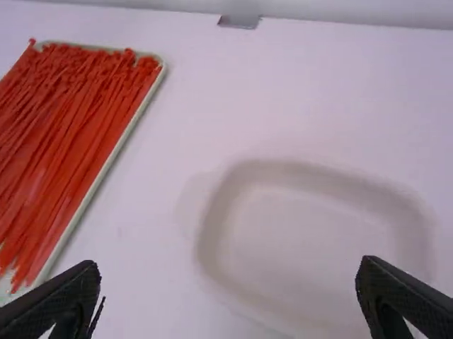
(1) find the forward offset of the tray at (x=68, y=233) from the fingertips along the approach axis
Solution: 0.166 m.
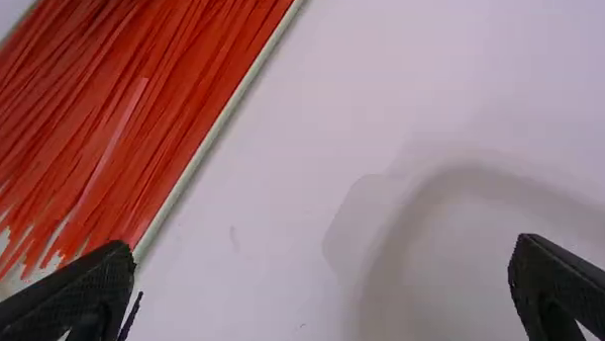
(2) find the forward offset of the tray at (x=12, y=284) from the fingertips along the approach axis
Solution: 0.135 m.
